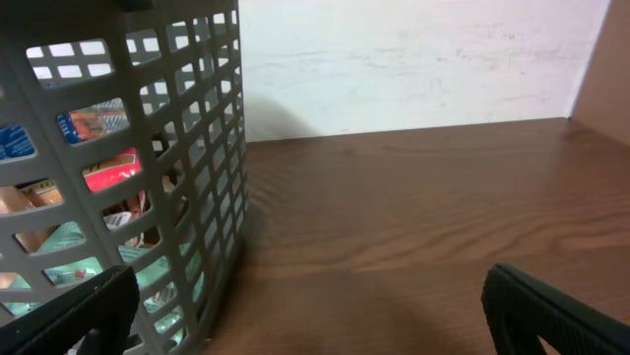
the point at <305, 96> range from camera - 583 mm
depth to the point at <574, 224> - 367 mm
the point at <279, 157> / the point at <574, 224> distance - 421 mm
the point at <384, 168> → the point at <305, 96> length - 198 mm
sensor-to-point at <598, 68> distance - 568 mm
